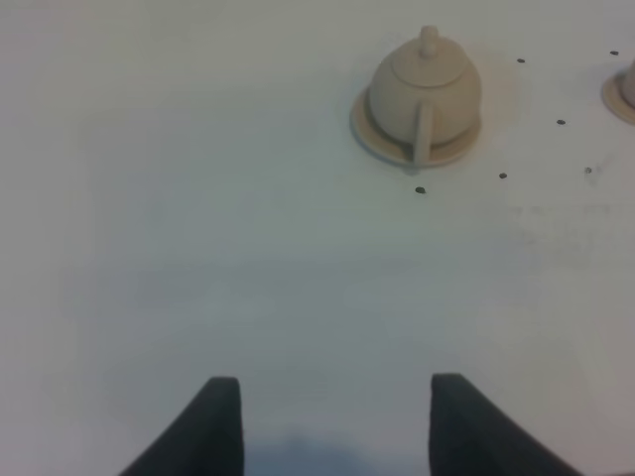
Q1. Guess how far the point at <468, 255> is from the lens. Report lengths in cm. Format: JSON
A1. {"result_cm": 43}

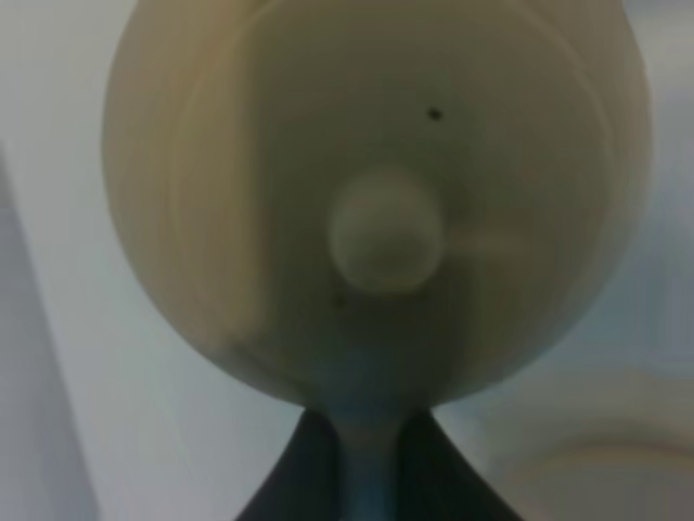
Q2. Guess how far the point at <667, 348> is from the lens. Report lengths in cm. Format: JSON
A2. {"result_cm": 17}

